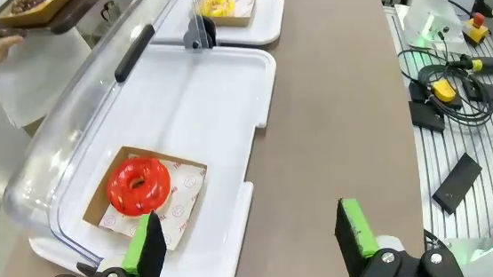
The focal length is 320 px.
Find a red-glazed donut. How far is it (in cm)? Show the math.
Location: (139, 184)
Edge pixels: (107, 196), (169, 175)
Size in the image = sqrt((169 - 107)^2 + (196 - 175)^2) = 65 px
Actual size: about 9.2 cm
Distance from the camera = focal length * actual size / size in the image = 320 * 9.2 / 65 = 45.3 cm
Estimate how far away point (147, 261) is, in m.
0.113
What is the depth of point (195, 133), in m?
0.515
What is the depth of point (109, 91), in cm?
32.2
